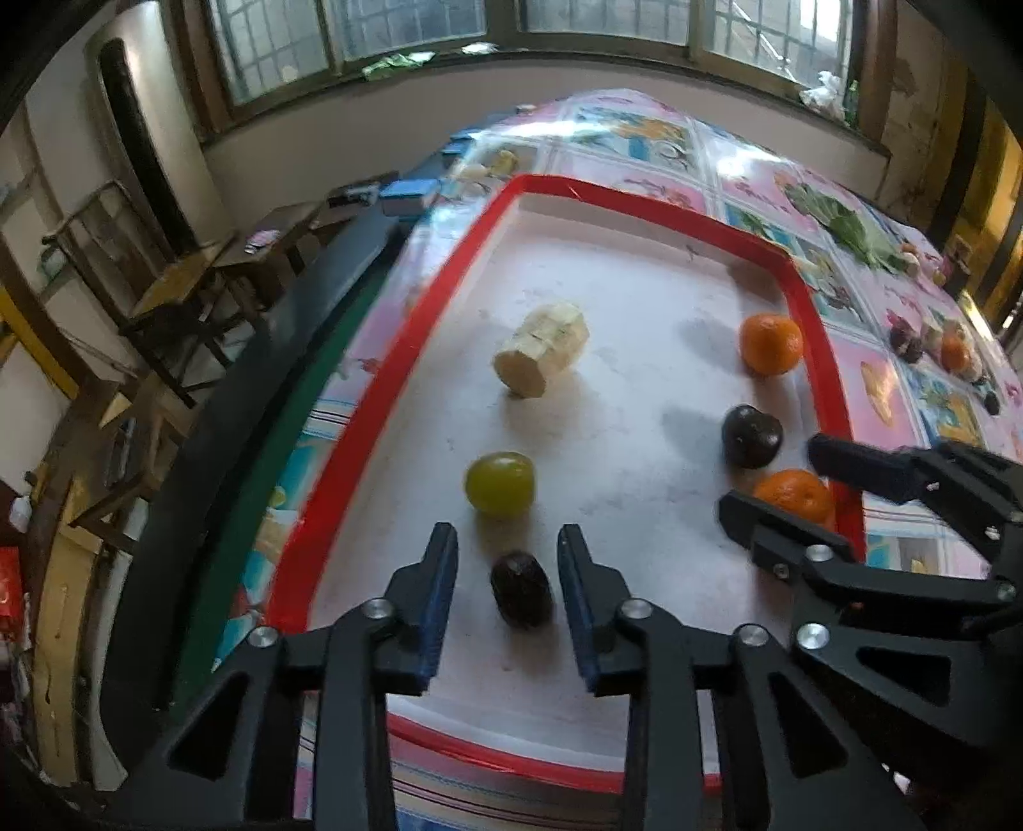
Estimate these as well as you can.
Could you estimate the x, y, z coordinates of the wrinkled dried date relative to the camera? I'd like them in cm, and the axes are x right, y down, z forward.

(0.4, 4.6, 11.3)

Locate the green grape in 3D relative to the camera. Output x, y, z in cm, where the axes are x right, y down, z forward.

(-0.3, 1.5, 12.5)

